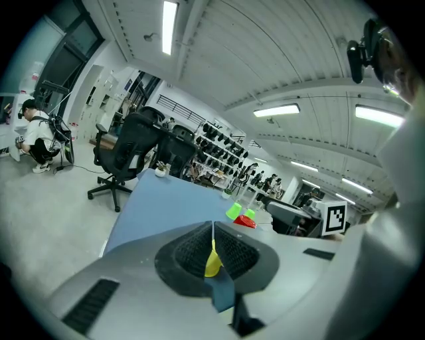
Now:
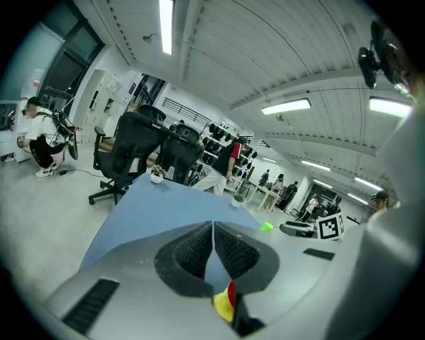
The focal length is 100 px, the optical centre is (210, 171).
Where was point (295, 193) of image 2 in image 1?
[285, 192]
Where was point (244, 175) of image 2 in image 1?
[235, 174]
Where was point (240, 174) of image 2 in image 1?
[231, 172]
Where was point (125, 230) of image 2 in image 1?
[143, 208]
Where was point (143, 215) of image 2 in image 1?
[154, 199]
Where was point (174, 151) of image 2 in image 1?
[170, 150]
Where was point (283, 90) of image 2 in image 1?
[275, 95]
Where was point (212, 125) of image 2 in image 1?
[206, 124]
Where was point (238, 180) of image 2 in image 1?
[230, 179]
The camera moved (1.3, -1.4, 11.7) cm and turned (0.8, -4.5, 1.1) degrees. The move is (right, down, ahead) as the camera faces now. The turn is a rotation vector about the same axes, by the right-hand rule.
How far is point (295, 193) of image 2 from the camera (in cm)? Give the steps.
Same point in image 1: (285, 192)
Lens distortion: too large to triangulate
Depth ≈ 397.4 cm
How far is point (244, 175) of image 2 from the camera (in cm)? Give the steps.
Same point in image 1: (235, 174)
Lens distortion: small
With the camera's turn undone = (235, 174) rotated by (-0.8, 4.5, -1.1) degrees = (244, 175)
Parallax in x = 244 - 244 = 0 px, too small to triangulate
Depth ≈ 357.3 cm
